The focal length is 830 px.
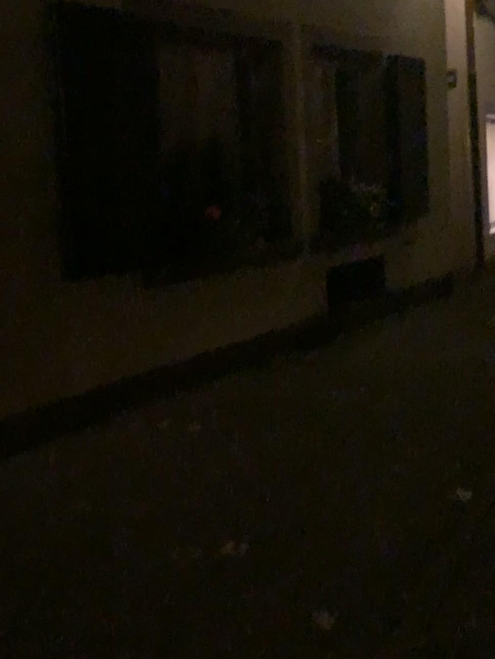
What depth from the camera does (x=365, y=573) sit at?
3.06 m

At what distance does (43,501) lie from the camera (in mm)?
3760

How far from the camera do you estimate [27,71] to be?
14.2 feet

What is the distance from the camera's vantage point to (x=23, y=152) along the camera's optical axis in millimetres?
4365

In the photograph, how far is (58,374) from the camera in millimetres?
4697

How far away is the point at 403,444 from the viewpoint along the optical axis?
4288 mm

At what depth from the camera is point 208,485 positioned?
12.7 ft

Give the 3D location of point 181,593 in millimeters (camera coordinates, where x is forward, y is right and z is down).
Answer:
(2976, -232, 922)

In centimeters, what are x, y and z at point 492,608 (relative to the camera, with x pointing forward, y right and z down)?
(279, 80, 91)

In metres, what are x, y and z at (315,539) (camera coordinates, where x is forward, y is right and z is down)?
(3.34, 0.27, 0.83)

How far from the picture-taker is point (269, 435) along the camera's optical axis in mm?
4443

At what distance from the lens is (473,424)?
4496 mm
